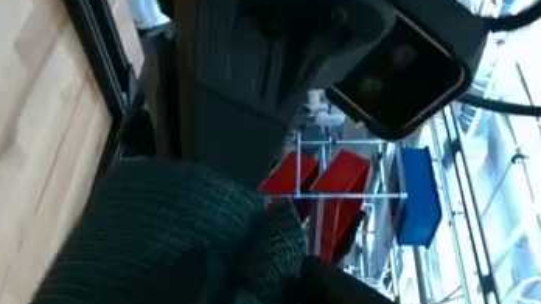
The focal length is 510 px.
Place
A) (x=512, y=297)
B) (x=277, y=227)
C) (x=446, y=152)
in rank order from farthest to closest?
(x=446, y=152), (x=512, y=297), (x=277, y=227)

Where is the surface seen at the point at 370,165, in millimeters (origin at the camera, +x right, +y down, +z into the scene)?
(621, 89, 3281)

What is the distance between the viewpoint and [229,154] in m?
0.13

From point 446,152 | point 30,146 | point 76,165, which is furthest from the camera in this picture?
point 446,152

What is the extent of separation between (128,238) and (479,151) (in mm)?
4837

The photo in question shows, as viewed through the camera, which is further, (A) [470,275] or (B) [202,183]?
(A) [470,275]

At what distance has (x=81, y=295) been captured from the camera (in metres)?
0.10

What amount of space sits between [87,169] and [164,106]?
0.50 m

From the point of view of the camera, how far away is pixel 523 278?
4.08 m

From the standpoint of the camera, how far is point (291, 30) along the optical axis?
0.497 feet

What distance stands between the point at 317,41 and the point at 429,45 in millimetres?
62

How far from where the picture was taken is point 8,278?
16.88 inches

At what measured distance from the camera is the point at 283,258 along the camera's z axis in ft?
0.34

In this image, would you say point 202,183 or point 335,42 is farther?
point 335,42

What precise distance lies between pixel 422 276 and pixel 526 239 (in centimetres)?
81.7

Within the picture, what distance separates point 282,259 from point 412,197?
3089 mm

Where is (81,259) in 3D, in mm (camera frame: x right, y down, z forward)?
(-42, 24, 106)

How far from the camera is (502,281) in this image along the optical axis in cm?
417.8

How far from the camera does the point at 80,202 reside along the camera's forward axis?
0.58 meters

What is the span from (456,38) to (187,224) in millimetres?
139

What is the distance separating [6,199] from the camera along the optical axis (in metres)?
0.43

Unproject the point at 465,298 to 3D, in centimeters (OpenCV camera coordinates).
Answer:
(154.8, 118.5, 415.6)

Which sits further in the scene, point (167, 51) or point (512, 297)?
point (512, 297)
